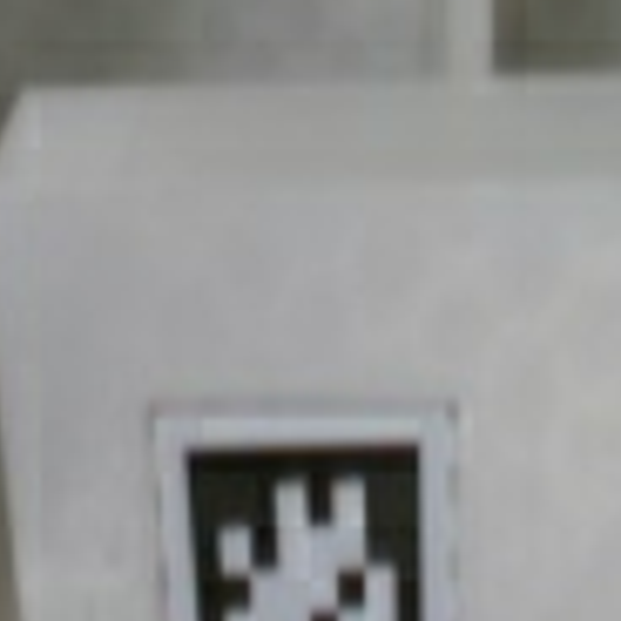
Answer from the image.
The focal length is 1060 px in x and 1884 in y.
(1) How far away does the spot at 84,232 sit from the point where this was shot in meters?
Solution: 0.087 m
(2) Judge whether the spot at 570,550 lies more than 0.2 m away from the camera.
Solution: no
(3) If I'm looking through this camera, how far away is the spot at 151,442 in meters?
Solution: 0.092 m
(4) distance camera the spot at 158,266
Give it in meters.
Solution: 0.087 m
(5) Can you tell how far the spot at 192,469 is from the camera in meters?
Solution: 0.092 m
